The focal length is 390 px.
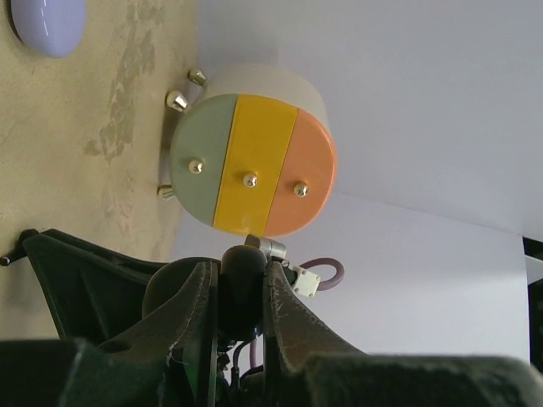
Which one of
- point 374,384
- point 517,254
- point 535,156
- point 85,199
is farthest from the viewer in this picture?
point 517,254

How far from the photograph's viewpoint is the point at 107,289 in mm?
247

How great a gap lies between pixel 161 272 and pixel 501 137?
2.566 feet

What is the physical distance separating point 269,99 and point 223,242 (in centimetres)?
48.9

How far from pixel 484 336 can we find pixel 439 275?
0.181 m

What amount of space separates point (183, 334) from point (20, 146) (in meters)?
0.203

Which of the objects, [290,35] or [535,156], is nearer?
[290,35]

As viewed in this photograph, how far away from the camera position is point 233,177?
0.558 metres

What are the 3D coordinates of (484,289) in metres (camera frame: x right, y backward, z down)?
(0.560, -1.026, 0.226)

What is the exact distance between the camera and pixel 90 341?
242 millimetres

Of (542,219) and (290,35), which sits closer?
(290,35)

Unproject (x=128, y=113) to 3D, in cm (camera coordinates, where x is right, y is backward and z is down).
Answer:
(-14.5, -39.1, -9.1)

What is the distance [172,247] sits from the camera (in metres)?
0.874

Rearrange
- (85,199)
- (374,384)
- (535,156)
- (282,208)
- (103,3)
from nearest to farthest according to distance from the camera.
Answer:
(374,384) → (103,3) → (85,199) → (282,208) → (535,156)

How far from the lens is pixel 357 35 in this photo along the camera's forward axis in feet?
1.968

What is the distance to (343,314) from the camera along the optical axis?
929 millimetres

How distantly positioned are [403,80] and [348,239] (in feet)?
1.496

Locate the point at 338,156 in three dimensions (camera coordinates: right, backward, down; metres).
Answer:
(0.154, -0.901, -0.108)

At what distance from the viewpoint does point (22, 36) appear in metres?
0.192

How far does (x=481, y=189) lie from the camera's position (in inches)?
36.48

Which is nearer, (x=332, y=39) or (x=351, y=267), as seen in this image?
(x=332, y=39)

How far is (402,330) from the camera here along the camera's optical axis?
946mm

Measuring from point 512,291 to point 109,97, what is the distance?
3.596 feet
